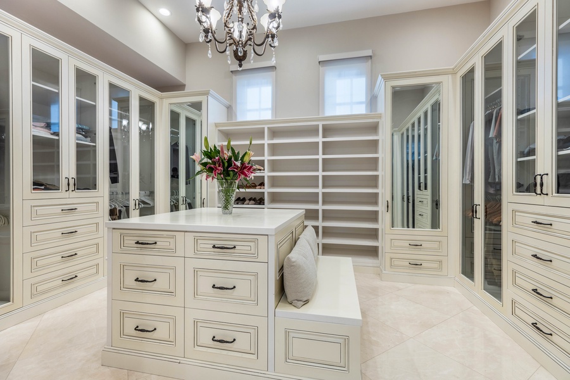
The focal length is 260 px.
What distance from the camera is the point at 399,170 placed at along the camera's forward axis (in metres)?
3.04

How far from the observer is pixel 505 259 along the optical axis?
1.99 meters

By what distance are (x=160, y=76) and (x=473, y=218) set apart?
4.50 m

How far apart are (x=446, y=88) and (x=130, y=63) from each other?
401 cm

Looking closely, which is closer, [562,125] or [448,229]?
[562,125]

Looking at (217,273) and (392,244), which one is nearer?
(217,273)

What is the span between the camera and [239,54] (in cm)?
210

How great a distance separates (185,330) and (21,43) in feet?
8.62

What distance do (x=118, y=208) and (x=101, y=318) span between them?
4.36 ft

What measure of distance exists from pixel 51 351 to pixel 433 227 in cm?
355

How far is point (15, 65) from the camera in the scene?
81.3 inches

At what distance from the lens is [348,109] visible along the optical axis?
373 centimetres

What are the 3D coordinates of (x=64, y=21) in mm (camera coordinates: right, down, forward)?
(-2258, -1720, 2645)

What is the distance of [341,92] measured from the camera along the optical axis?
3.75 metres

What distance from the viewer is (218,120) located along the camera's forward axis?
3.86 metres

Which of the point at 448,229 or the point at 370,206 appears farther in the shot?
the point at 370,206

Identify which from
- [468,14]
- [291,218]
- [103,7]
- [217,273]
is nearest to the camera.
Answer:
[217,273]

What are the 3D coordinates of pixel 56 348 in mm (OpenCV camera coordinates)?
(-1566, 1084, 1773)

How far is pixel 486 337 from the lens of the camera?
189 centimetres

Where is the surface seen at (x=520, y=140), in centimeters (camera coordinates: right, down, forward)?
(170, -35, 186)

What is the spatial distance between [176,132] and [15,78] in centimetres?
181

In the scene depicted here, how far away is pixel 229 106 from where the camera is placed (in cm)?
413

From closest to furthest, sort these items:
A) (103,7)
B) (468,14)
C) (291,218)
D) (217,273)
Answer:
(217,273) < (291,218) < (103,7) < (468,14)
